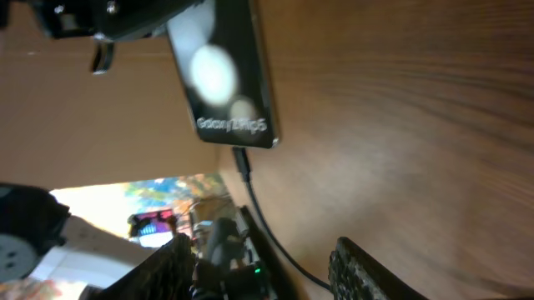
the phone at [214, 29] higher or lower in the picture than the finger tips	higher
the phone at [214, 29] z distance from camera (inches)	5.7
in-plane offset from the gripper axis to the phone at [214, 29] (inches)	left: 1.1 and up: 2.7
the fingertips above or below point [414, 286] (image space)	above
